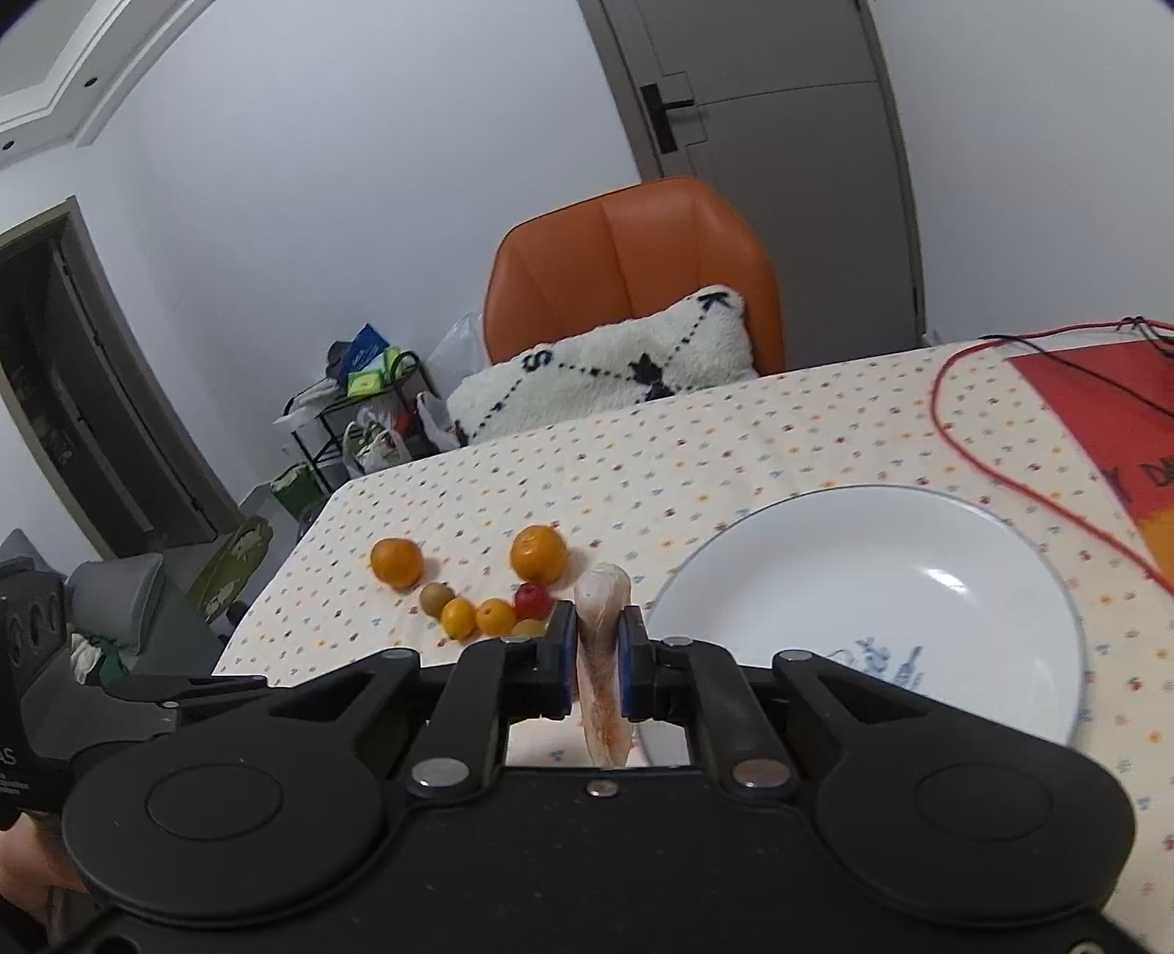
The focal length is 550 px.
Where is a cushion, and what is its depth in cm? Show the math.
Position in the image: (690, 346)
Edge pixels: (449, 398), (744, 329)
Size in the image = √((744 − 449)² + (398 − 329)²) = 303 px
Real size ≈ 47.6 cm
Depth = focal length × real size ÷ size in the image = 550 × 47.6 ÷ 303 = 86.4 cm
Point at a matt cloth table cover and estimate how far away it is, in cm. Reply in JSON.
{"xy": [637, 488], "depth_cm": 41.7}
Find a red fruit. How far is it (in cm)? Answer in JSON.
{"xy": [532, 601], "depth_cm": 33.1}
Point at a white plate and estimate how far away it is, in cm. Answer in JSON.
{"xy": [915, 588], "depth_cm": 24.9}
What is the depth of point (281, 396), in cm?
224.5
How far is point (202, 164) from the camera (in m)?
1.556
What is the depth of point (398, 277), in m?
1.861
